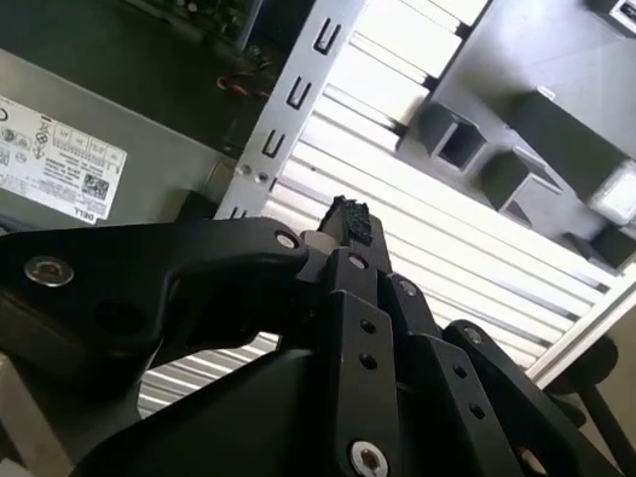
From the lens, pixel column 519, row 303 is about 18 in away.
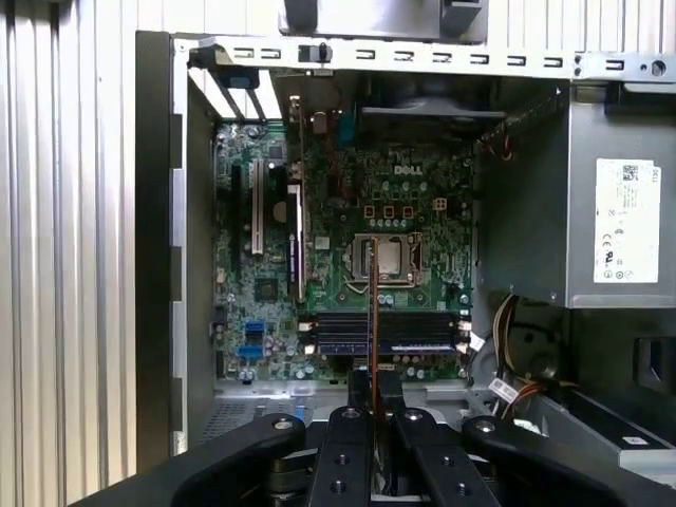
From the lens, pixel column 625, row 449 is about 11 in away.
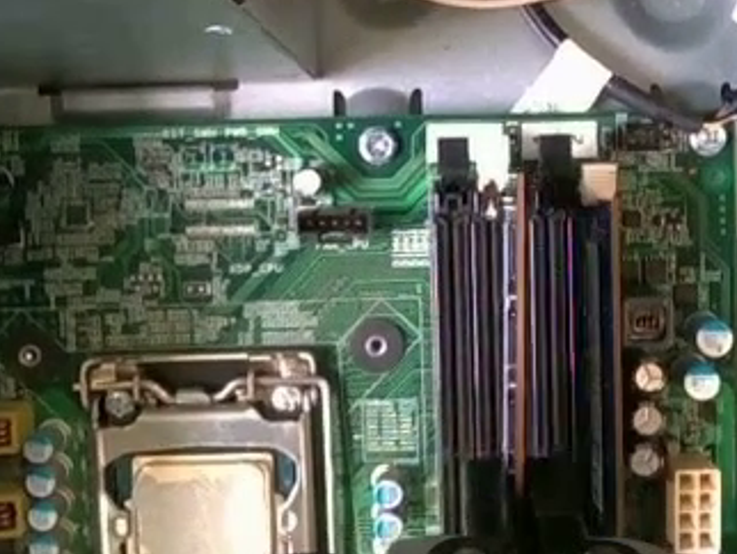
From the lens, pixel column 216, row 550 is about 8 in away.
